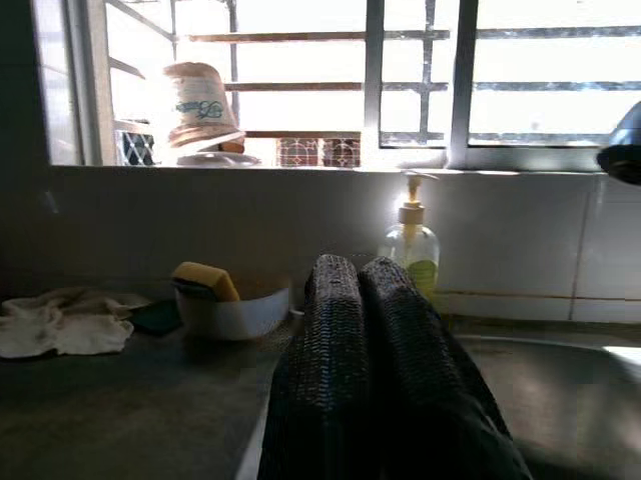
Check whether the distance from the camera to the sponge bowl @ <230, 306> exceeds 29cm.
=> yes
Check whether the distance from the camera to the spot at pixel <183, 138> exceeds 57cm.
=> yes
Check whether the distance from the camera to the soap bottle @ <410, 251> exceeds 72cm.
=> no
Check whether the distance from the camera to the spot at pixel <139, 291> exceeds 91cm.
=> no
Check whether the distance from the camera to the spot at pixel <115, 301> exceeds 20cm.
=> yes
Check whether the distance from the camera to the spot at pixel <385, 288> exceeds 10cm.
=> no
